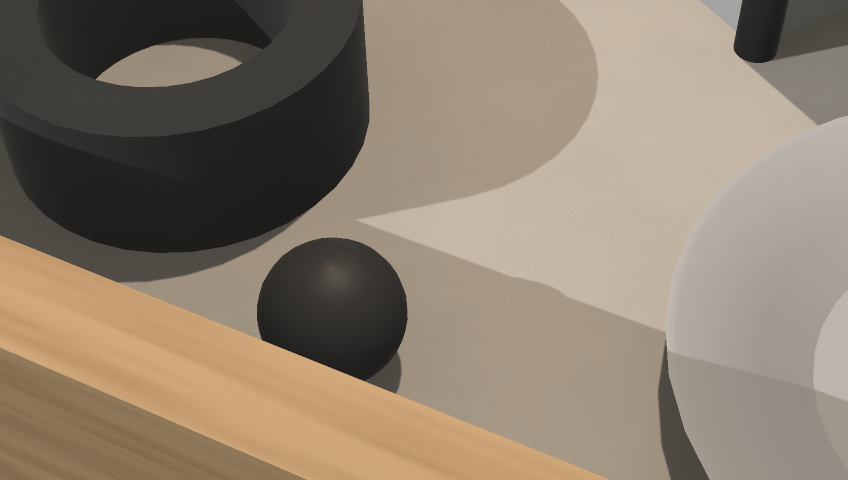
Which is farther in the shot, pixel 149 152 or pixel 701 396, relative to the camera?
pixel 149 152

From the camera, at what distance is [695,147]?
0.435m

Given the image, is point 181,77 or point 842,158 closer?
point 842,158

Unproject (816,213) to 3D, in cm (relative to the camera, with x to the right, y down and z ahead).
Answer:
(11.2, -0.8, 39.9)

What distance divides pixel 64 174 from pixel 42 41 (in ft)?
0.130

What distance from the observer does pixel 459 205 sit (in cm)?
42.1

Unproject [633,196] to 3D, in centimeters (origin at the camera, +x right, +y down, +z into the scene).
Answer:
(6.3, -1.3, 42.2)

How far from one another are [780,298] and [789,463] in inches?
2.12

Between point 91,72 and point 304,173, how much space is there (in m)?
0.095

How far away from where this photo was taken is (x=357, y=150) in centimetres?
43.4

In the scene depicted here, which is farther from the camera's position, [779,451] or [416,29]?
[416,29]

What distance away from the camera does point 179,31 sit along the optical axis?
0.470 meters

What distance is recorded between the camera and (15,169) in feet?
1.387

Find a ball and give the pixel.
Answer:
(334, 306)

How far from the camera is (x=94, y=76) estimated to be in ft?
1.507

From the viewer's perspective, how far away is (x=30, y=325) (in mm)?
235

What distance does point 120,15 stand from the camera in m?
0.455

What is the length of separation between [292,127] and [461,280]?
0.213 ft
